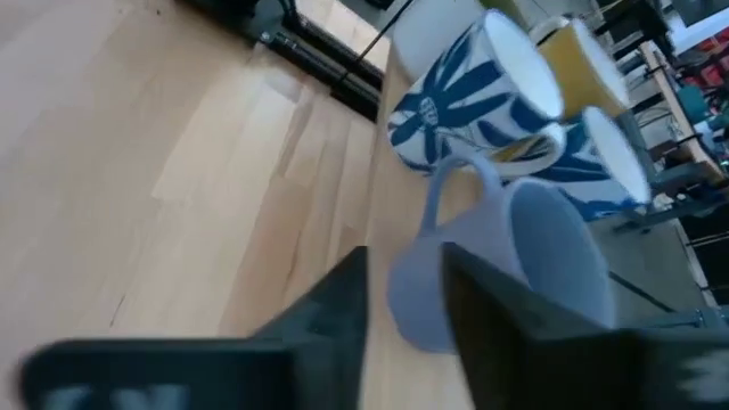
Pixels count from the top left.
- Quick one: depth of the yellow mug?
- 0.304 m
- so is the yellow mug left of the tool tip or what
- no
- In the picture from the camera on the wrist, what's the up/down difference between the yellow mug and the gripper's direction line?
- up 0.044 m
